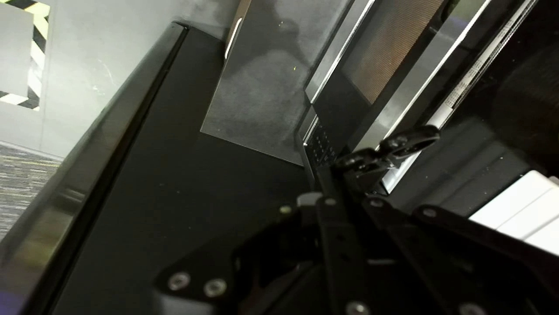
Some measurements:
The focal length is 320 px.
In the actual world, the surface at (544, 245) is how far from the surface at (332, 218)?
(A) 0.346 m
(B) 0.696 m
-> (A) 0.346 m
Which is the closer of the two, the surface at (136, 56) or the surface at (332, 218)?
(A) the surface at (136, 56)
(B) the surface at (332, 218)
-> (B) the surface at (332, 218)
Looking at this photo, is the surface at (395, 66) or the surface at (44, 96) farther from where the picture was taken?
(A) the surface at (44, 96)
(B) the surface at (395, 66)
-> (A) the surface at (44, 96)
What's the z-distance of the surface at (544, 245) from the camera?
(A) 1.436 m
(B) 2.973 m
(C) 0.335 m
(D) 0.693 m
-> (C) 0.335 m
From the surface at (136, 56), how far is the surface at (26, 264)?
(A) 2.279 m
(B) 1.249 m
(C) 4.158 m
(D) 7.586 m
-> (B) 1.249 m
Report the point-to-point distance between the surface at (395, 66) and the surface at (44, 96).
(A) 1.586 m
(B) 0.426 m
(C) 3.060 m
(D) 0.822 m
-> (A) 1.586 m
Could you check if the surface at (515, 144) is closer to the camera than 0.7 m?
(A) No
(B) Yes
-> (B) Yes
